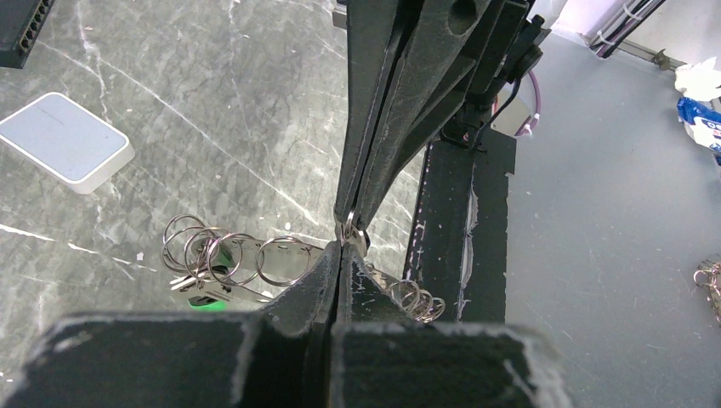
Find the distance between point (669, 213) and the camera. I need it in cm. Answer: approx. 53.7 cm
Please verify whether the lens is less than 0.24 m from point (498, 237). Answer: no
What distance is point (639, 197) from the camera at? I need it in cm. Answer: approx. 53.6 cm
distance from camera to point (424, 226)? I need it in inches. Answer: approx. 16.9 in
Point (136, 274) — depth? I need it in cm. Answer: approx. 33.7 cm
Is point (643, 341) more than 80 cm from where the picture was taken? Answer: no
